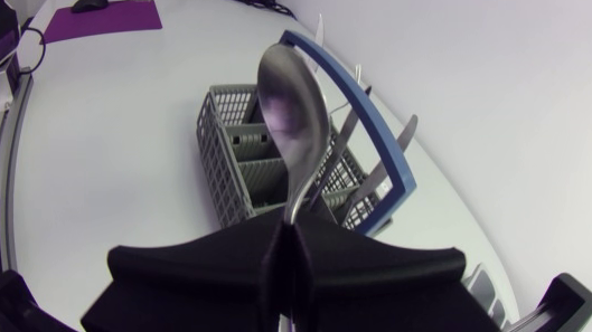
distance from camera to pixel [99, 114] (cm)?
=> Its depth is about 31.3 centimetres.
Check whether the distance from the camera to pixel [404, 212] is below 20 centimetres. Write 1 for yes and 0 for no.
=> 0
Give me the depth of pixel [175, 170]. Measure in cm.
=> Its depth is about 32.5 centimetres.
which one is more distant pixel [127, 58] or pixel [401, 5]
=> I think pixel [401, 5].
Along the viewing direction, how far away is pixel [157, 34] (cm)?
=> Pixel [157, 34] sits about 50.0 centimetres away.
